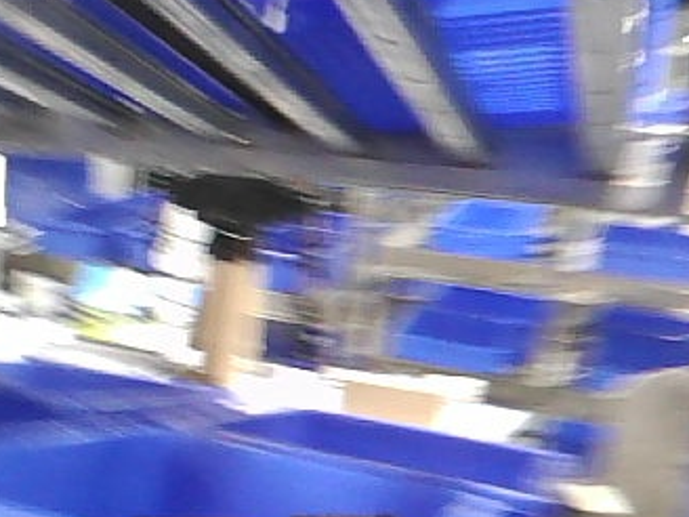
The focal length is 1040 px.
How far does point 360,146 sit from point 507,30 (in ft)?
1.246

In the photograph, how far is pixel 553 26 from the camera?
814 mm

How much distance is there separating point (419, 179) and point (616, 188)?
209mm

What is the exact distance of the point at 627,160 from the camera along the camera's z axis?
3.540ft

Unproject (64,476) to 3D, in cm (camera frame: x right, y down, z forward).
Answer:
(-20.0, 15.5, 72.3)

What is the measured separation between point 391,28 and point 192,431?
37.3cm

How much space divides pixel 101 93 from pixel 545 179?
1.663 feet

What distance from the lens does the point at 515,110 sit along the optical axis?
1.071 m

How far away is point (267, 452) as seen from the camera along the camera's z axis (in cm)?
83.9

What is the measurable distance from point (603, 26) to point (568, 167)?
0.455 meters

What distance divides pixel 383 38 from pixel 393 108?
33.9 cm

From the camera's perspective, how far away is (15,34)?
985mm

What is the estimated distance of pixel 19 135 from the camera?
1.335 meters

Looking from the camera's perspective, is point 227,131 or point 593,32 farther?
point 227,131

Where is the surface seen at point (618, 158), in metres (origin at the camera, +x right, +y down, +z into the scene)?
(0.269, -0.098, 1.067)

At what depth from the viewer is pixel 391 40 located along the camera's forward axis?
762 mm

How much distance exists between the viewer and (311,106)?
100.9 centimetres

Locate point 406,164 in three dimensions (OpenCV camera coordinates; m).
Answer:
(0.069, -0.106, 1.196)

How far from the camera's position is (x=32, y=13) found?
81.5 cm
